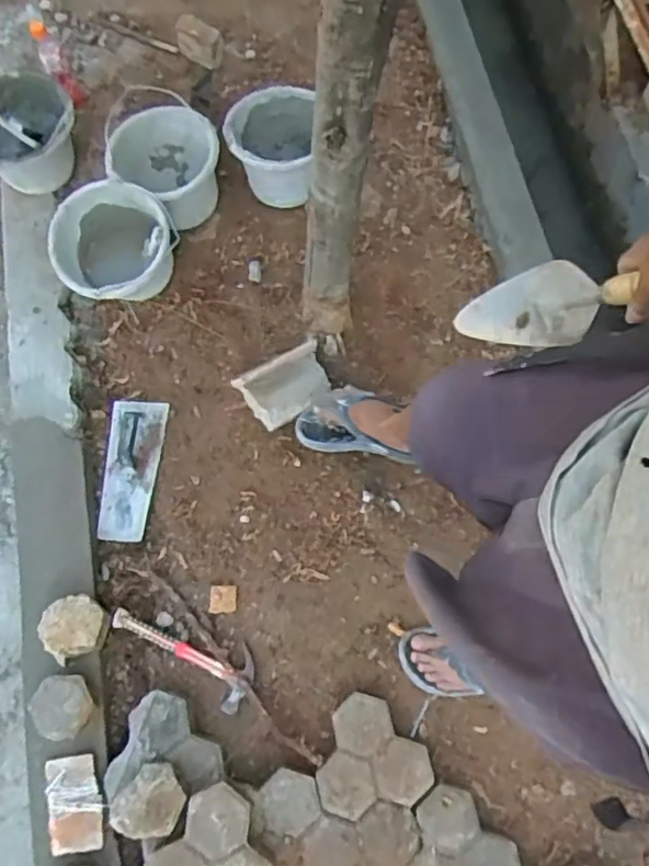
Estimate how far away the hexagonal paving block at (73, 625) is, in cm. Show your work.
Edge pixels: (41, 644), (108, 614)
Actual size ≈ 13.2 cm
Size in the image = √((108 − 41)² + (644 − 614)²) = 73 px
Focal length ≈ 660 px
Distance = focal length × actual size ÷ size in the image = 660 × 13.2 ÷ 73 = 119.3 cm
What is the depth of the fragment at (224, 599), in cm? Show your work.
Edge pixels: (223, 584), (223, 614)
Actual size ≈ 5.7 cm
Size in the image = 614 − 584 = 30 px
Distance = focal length × actual size ÷ size in the image = 660 × 5.7 ÷ 30 = 125.4 cm
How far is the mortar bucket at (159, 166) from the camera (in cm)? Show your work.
Edge pixels: (179, 104), (179, 232)
Actual size ≈ 28.2 cm
Size in the image = 232 − 104 = 128 px
Distance = focal length × actual size ÷ size in the image = 660 × 28.2 ÷ 128 = 145.4 cm
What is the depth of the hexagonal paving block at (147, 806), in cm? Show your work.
Edge pixels: (147, 762), (147, 840)
Actual size ≈ 12.7 cm
Size in the image = 840 − 762 = 78 px
Distance = focal length × actual size ÷ size in the image = 660 × 12.7 ÷ 78 = 107.5 cm
